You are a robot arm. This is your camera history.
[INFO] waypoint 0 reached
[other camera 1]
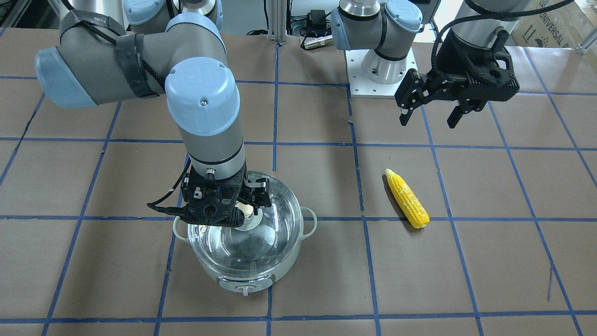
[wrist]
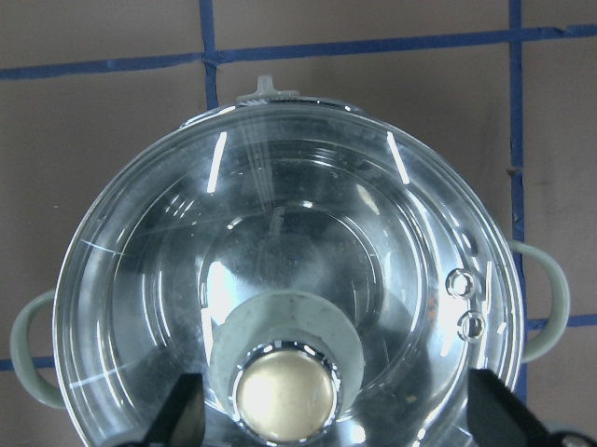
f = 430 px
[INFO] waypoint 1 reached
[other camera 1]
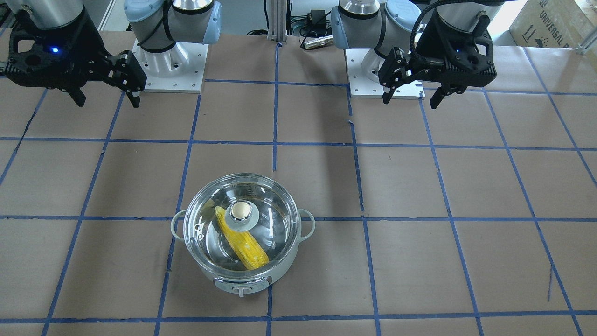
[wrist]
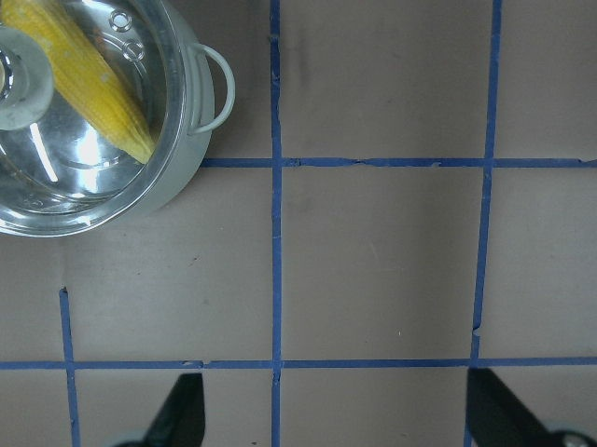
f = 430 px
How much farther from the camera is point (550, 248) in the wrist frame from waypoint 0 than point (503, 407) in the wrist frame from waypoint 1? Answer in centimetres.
24.0

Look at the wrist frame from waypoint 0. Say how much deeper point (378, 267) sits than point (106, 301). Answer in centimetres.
3.6

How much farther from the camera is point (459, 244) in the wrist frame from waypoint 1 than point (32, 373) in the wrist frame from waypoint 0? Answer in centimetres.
26.2

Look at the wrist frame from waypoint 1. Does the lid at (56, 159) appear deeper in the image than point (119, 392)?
Nope.

